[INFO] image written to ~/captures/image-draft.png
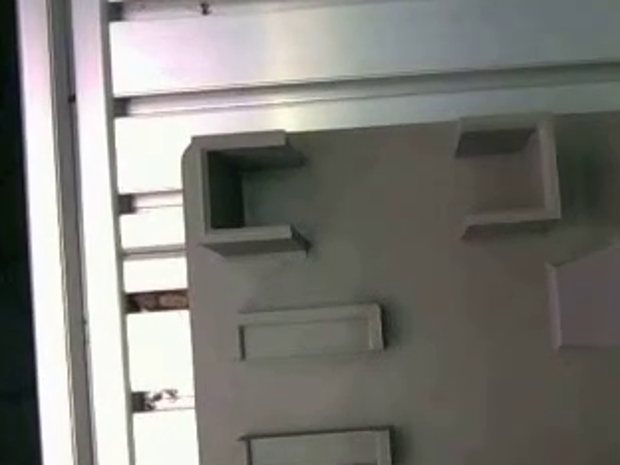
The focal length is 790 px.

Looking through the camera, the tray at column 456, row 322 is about 30.1 cm away.
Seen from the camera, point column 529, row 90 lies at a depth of 31.7 cm.
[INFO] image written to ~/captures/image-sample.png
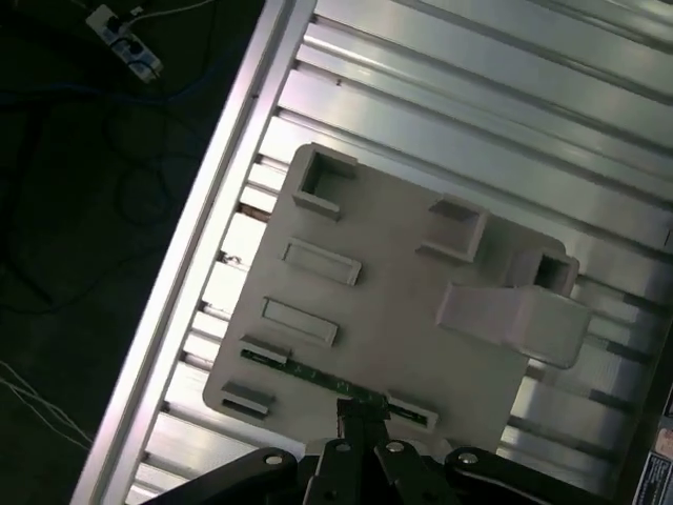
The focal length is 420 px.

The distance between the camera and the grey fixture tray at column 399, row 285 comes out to 30.8 cm.
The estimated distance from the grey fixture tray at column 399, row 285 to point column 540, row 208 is 12.6 cm.
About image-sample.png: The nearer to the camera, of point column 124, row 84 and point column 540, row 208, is point column 540, row 208.
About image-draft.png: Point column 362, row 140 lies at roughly 31.5 cm from the camera.
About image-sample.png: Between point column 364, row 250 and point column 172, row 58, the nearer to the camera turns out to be point column 364, row 250.
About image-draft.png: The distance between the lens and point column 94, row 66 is 33.8 cm.
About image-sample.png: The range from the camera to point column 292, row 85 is 32.1 cm.
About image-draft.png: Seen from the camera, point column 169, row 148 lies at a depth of 33.1 cm.
